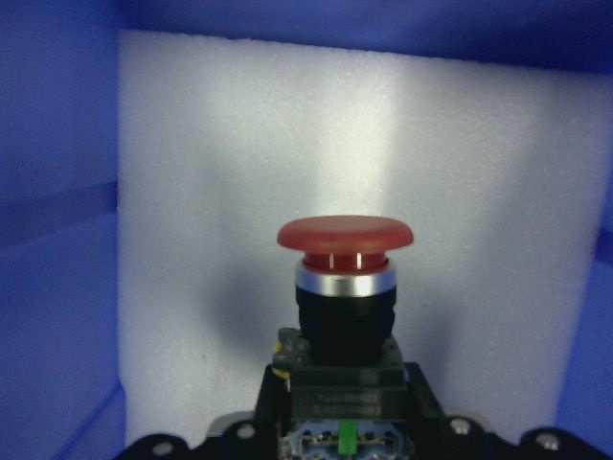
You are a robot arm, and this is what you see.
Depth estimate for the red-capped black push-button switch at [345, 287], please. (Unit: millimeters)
129
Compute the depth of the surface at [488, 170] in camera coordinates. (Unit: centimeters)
15.8
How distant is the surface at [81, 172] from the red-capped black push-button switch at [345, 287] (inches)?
3.5
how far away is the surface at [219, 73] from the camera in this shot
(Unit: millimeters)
156
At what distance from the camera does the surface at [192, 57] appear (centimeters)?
15.5
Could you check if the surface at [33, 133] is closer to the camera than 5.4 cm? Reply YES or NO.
NO.
